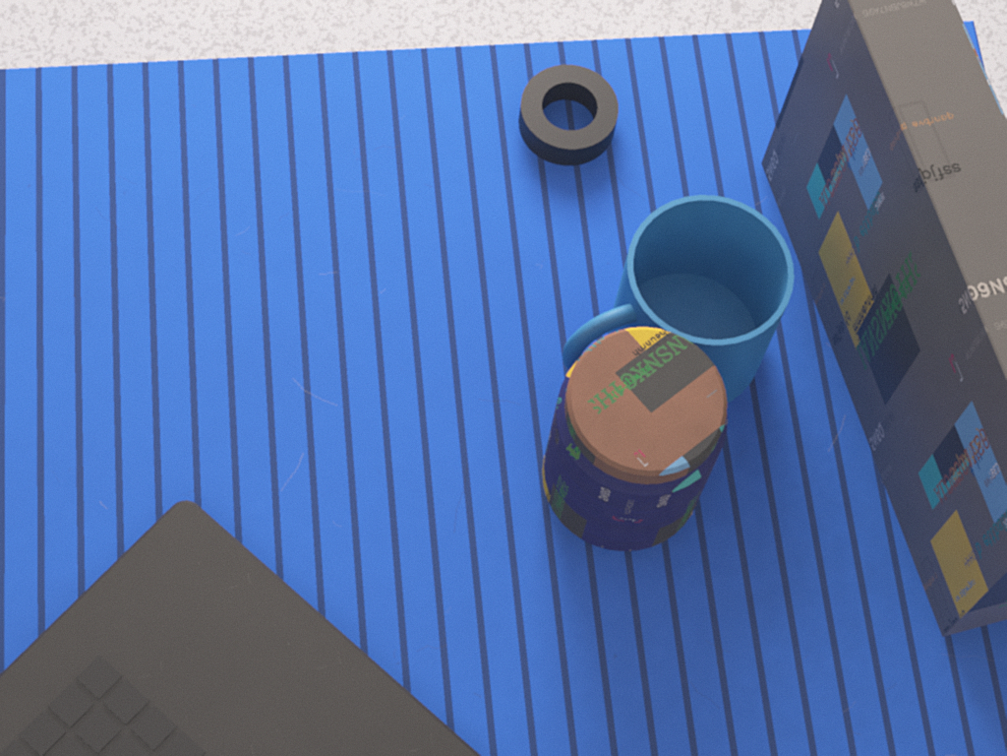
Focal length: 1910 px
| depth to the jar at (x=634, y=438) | 0.905 m |
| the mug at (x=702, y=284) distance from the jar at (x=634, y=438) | 0.181 m |
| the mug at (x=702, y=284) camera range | 1.060 m |
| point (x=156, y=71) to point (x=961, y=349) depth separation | 0.215 m |
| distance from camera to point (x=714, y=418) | 0.912 m |
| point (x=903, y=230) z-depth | 0.917 m |
